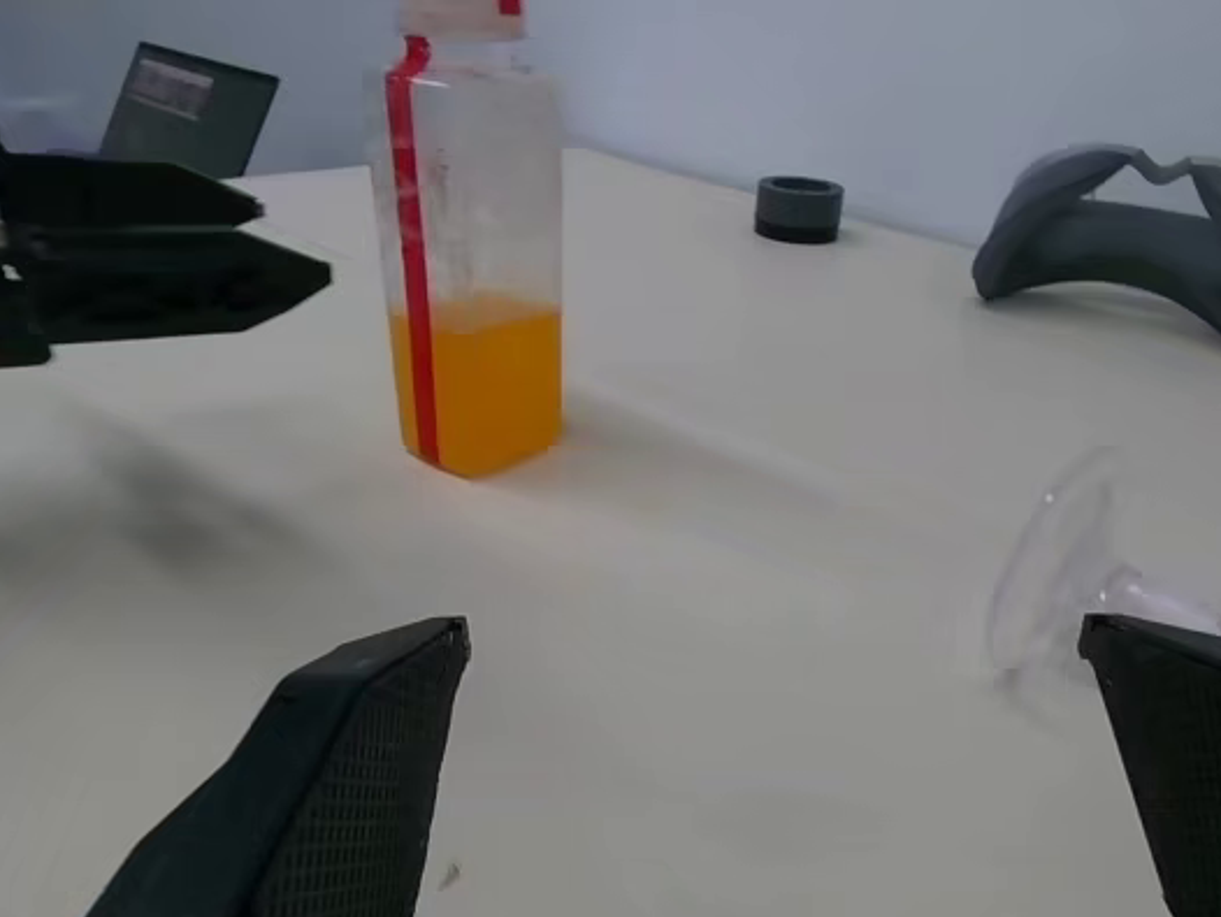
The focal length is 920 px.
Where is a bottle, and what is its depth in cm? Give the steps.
Location: (467, 161)
Edges: (381, 239), (560, 239)
Apparent size = 560 - 381 = 179 px
Physical size ≈ 6.1 cm
Depth = focal length · physical size / apparent size = 920 · 6.1 / 179 = 31.4 cm
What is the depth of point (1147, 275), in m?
0.541
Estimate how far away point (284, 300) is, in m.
0.291
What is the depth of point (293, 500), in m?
0.328
